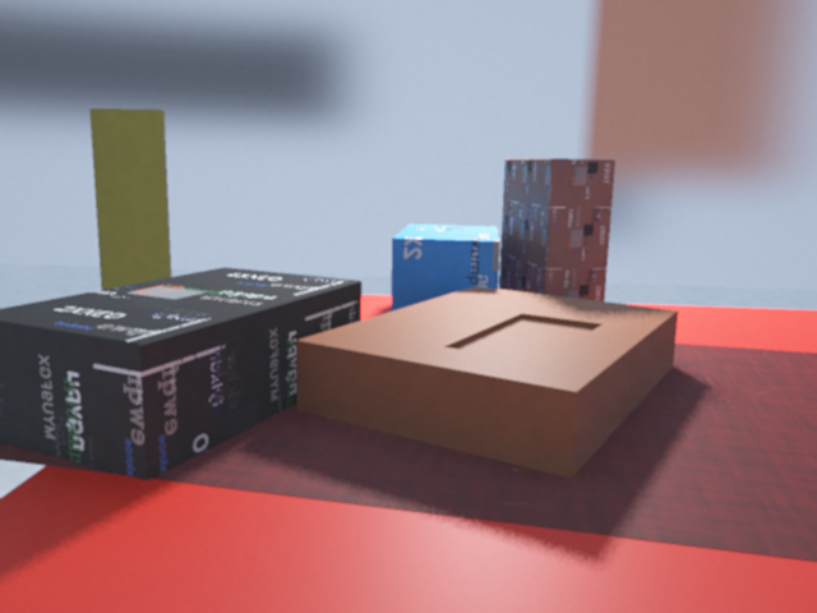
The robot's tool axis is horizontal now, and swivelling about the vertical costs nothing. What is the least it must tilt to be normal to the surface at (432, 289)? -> 0°
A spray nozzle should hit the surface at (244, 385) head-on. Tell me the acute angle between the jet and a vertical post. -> 90°
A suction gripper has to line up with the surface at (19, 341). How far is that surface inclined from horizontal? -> 90°
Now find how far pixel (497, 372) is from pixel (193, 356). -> 5.4 inches
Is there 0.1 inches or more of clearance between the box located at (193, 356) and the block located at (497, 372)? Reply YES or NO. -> YES
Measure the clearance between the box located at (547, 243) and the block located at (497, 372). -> 2.1 inches
